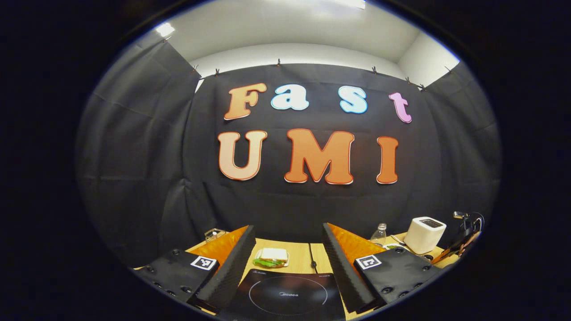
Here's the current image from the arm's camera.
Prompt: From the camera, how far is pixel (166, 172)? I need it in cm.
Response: Around 62.4 cm.

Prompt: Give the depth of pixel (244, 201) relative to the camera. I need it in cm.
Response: Around 78.6 cm.

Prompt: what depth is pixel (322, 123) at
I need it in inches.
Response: Around 29.5 in.

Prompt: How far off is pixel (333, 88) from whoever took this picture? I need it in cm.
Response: Around 77.6 cm.

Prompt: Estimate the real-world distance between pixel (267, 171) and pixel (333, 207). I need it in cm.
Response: Around 41.5 cm.

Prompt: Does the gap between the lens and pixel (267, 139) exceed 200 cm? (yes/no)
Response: No.

